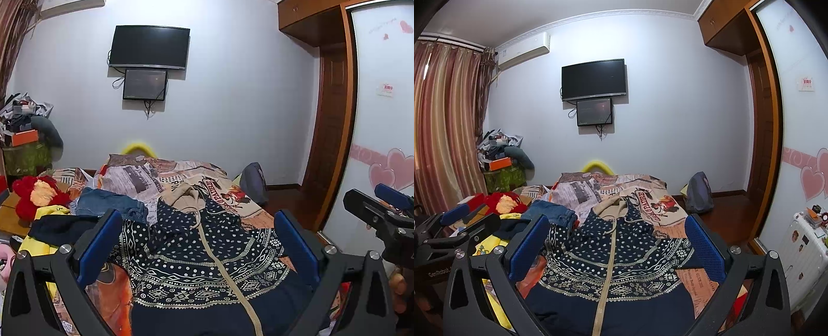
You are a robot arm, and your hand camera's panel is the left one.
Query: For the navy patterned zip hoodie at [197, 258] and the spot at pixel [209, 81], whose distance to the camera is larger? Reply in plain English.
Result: I'd go with the spot at pixel [209, 81].
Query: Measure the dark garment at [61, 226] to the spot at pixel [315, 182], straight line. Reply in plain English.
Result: That's roughly 2.48 m.
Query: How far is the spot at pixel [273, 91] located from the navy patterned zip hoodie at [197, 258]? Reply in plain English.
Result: About 1.97 m.
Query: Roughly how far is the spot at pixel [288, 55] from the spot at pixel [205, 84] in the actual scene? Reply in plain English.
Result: My estimate is 1.17 m.
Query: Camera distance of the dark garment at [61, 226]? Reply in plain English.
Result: Its depth is about 0.39 m.
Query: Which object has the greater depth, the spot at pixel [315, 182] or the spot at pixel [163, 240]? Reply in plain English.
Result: My answer is the spot at pixel [315, 182].
